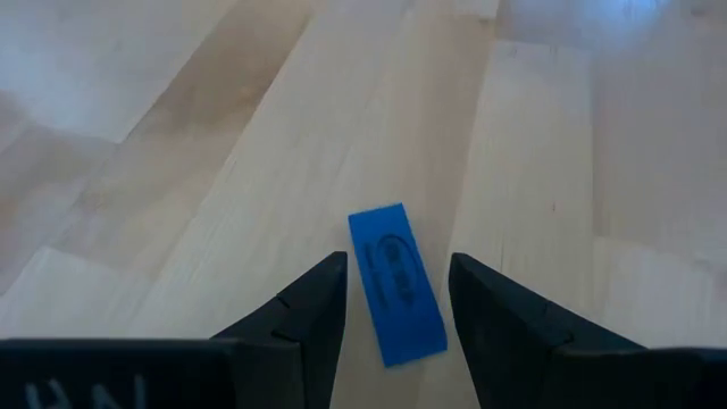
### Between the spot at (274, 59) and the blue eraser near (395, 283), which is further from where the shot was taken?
It would be the spot at (274, 59).

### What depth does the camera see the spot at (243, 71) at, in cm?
Around 17.6 centimetres.

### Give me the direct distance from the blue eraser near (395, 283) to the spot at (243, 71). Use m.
Roughly 0.127 metres in a straight line.

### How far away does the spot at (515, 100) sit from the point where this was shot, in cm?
Maybe 16.0 centimetres.

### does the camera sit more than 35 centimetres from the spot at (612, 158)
Nope

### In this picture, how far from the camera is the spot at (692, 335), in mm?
Roughly 110 millimetres.

